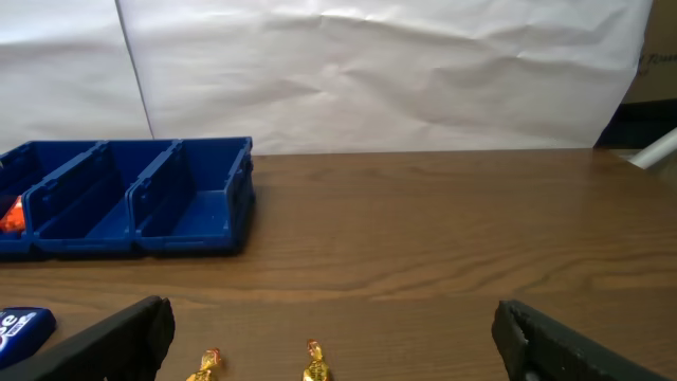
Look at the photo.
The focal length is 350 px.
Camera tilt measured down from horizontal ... 29°
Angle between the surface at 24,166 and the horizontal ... 88°
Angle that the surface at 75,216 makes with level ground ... 88°
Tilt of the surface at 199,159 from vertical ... 2°
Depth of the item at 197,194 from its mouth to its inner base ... 7.9 centimetres
